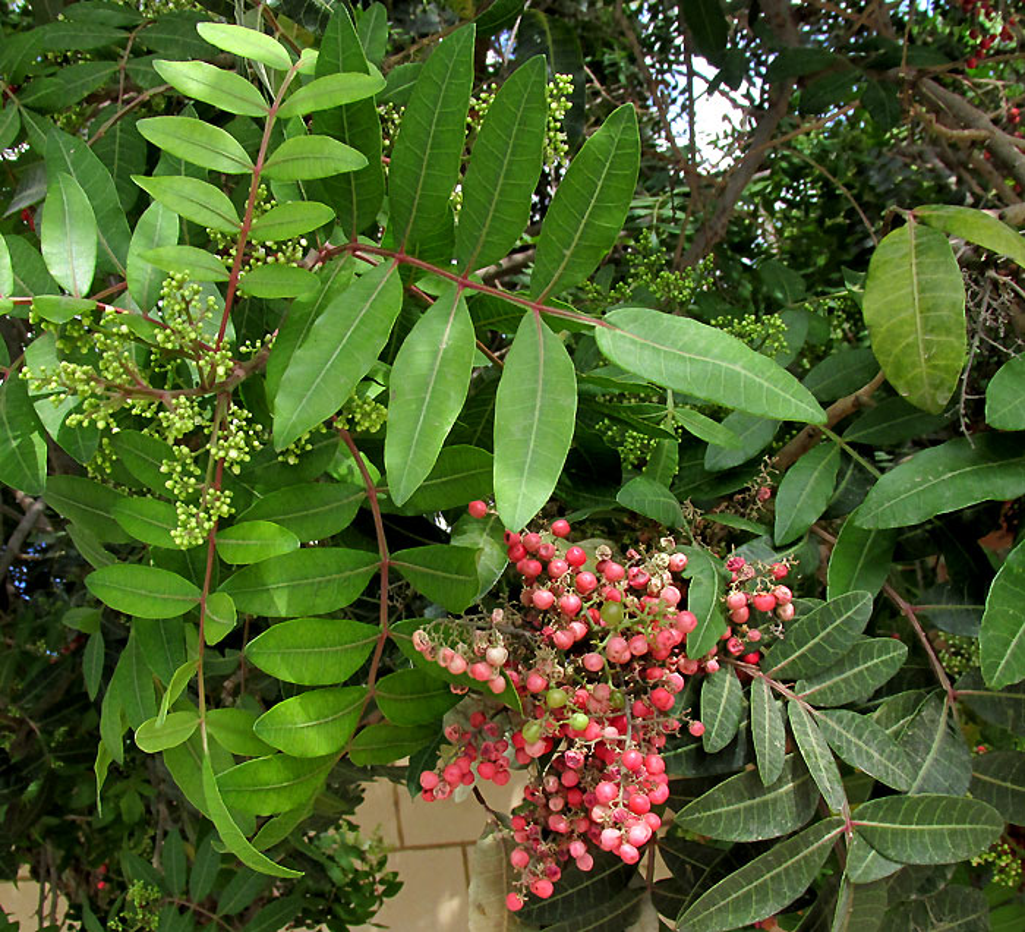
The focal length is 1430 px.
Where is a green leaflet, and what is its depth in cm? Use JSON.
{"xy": [703, 364], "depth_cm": 33.9}
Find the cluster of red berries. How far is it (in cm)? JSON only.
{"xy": [583, 695], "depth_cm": 36.2}
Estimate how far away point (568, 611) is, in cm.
35.8
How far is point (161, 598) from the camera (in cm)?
36.6
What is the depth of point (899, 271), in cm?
39.5
